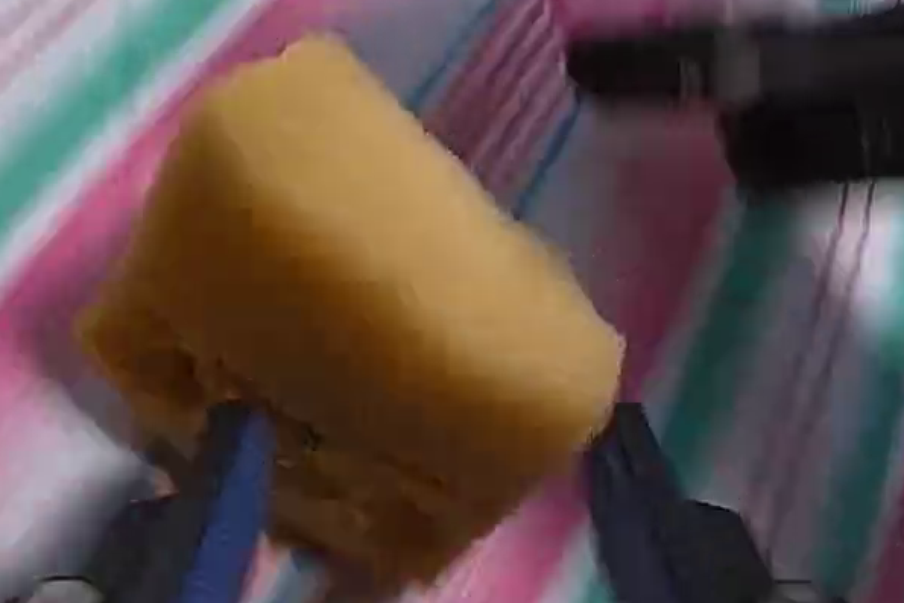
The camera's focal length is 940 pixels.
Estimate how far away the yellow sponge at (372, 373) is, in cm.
12.5
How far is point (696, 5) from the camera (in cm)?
17.3
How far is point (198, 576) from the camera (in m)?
0.085
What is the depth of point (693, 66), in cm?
16.9
